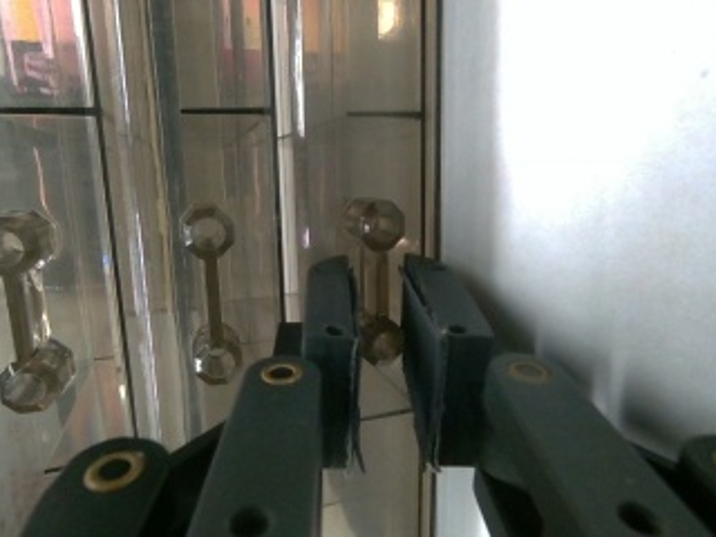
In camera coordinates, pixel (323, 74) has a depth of 9.7 cm.
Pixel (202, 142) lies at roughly 9.2 cm from the camera.
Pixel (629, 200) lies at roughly 6.8 cm from the camera.
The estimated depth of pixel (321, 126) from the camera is 9.9 cm.
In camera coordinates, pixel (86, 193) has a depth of 8.7 cm.
